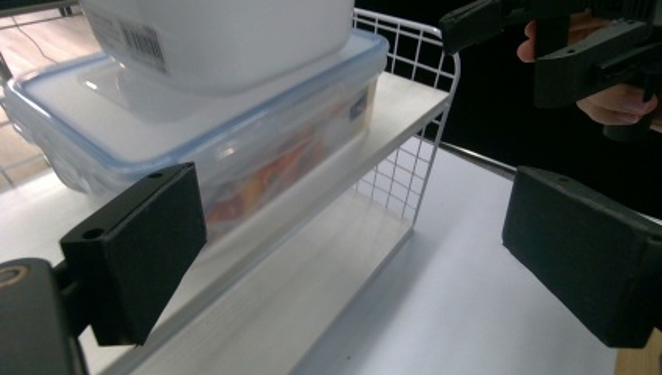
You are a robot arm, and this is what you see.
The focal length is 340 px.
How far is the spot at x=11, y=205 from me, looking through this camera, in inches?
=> 7.8 inches.
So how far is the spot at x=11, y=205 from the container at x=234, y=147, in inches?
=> 6.2 inches.
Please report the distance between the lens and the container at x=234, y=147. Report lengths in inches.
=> 5.8 inches.
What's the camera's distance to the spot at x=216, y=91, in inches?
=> 5.8 inches.
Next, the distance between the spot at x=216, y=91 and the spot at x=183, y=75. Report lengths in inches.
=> 0.6 inches.
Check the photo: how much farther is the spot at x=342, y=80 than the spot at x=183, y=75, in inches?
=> 2.2 inches.
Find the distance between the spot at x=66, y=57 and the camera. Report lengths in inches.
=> 81.2 inches.
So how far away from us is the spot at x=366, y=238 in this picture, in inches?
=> 16.8 inches.
